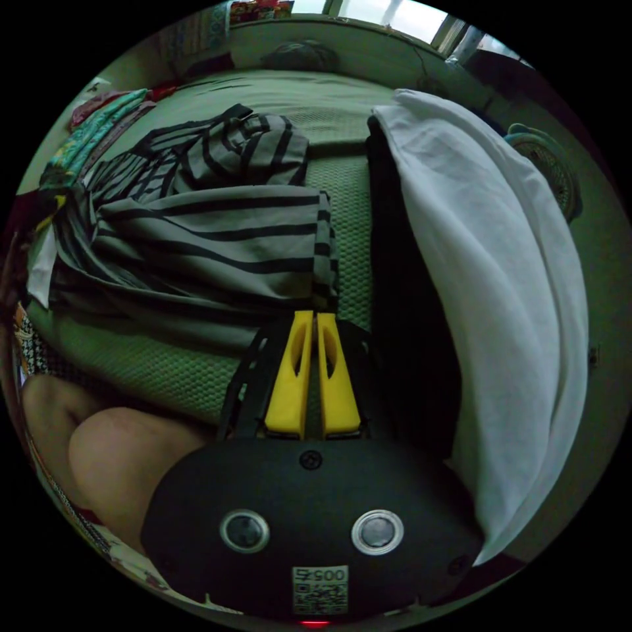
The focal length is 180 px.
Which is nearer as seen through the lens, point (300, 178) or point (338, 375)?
point (338, 375)

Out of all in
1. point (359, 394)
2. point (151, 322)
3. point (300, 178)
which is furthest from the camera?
point (300, 178)

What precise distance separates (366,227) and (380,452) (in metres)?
0.182

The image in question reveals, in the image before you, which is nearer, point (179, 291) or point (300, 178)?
point (179, 291)

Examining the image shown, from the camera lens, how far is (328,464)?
43mm

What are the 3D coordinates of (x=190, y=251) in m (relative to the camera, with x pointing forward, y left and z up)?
(0.115, 0.097, 0.053)

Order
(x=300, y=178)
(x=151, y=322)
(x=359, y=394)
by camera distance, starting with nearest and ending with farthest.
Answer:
(x=359, y=394) → (x=151, y=322) → (x=300, y=178)

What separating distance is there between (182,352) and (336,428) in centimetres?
13.7

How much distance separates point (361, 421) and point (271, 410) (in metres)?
0.034

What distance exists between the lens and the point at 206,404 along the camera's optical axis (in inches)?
4.82

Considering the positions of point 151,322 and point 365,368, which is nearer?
point 365,368

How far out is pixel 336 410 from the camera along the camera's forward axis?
0.212ft

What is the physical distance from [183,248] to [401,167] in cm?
15.1

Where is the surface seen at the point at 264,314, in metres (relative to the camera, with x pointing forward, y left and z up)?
(0.134, 0.040, 0.005)

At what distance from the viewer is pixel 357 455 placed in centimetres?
4.5

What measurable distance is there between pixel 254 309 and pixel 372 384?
99 mm

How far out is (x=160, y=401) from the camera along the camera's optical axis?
124 mm

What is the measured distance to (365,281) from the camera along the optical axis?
0.512 ft

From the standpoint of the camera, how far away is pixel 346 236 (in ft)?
0.536

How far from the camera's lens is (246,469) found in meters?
0.041

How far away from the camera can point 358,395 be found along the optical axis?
0.069m

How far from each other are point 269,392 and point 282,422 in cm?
1.4

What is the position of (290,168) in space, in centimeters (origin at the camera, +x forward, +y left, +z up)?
(14.9, 2.7, 15.5)
